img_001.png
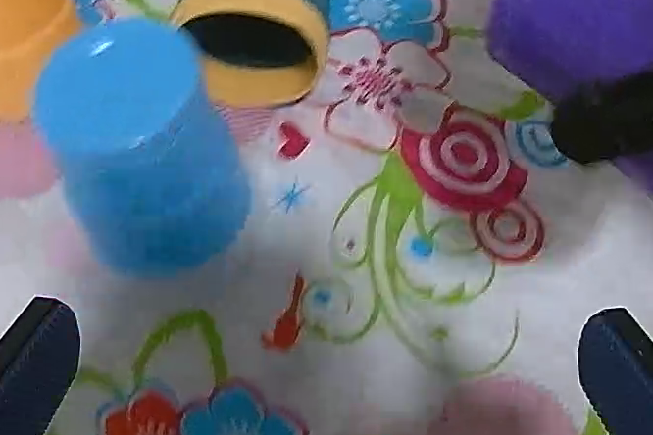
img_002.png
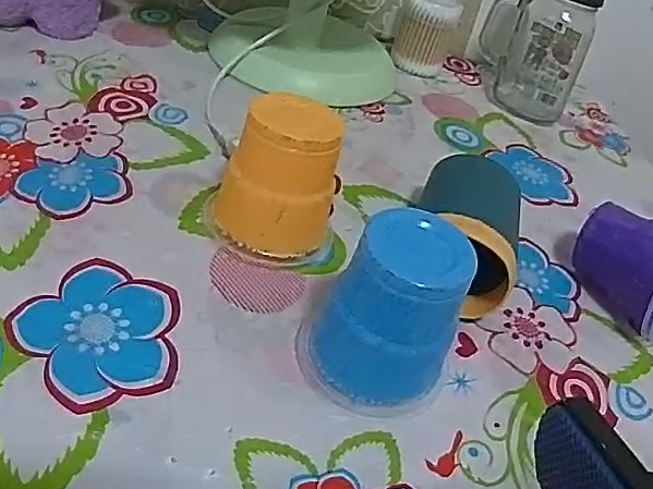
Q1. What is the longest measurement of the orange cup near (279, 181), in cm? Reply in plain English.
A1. I'd put the orange cup near (279, 181) at 9 cm.

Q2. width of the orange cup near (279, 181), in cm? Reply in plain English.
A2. 6 cm wide.

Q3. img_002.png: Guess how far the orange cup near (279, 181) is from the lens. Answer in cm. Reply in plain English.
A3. I'd say 35 cm.

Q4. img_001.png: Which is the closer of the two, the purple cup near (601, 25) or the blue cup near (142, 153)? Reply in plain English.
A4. the purple cup

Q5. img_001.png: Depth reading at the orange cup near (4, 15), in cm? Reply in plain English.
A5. It's roughly 22 cm from the lens.

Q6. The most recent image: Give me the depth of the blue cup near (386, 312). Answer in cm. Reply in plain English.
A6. Roughly 28 cm.

